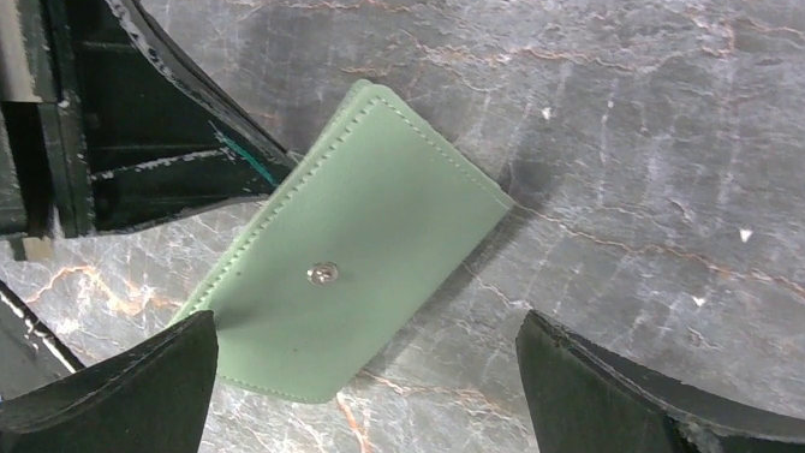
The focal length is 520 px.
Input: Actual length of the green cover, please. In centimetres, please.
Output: 10.1
